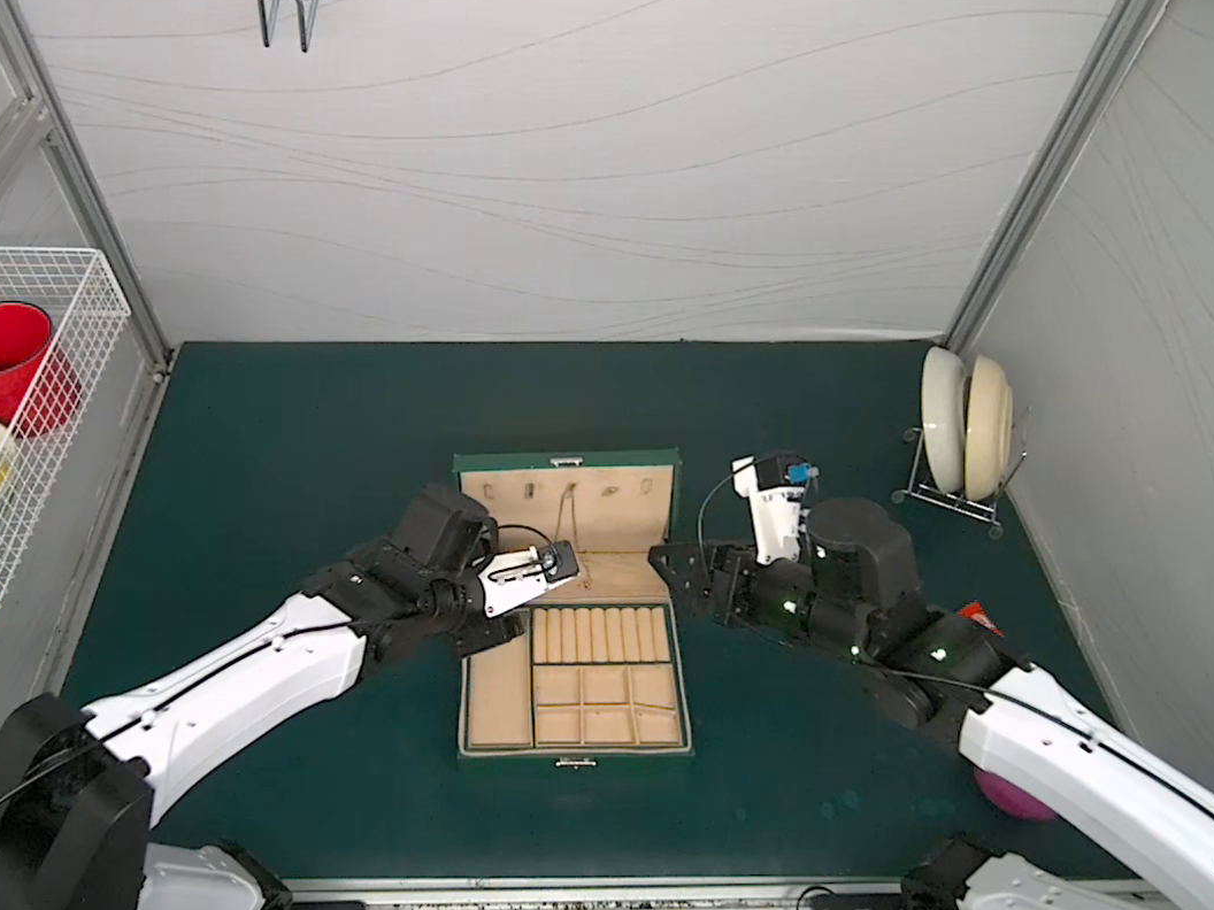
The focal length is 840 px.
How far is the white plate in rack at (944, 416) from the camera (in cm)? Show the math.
True span: about 17.4 cm
Opposite edges: (944, 345), (944, 488)
Apparent span = 488 - 345 = 143 px
Distance from the camera = focal length * true span / apparent span = 840 * 17.4 / 143 = 102.2 cm
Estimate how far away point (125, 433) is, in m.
1.191
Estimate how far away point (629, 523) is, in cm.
89.4
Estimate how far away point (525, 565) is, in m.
0.720
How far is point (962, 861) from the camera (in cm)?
69.1
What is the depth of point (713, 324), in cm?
123.2
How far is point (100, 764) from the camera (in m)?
0.446
